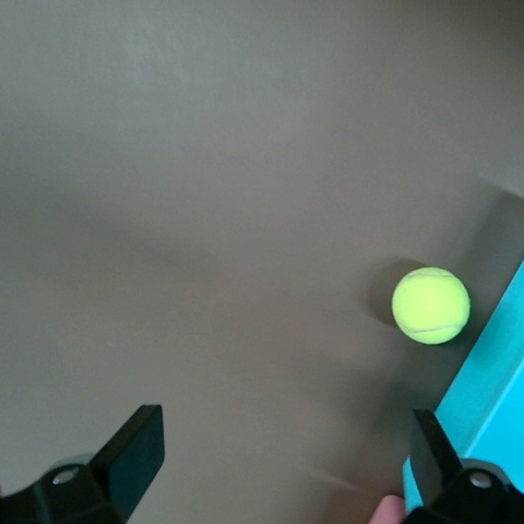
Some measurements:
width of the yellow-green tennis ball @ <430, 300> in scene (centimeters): 6.4
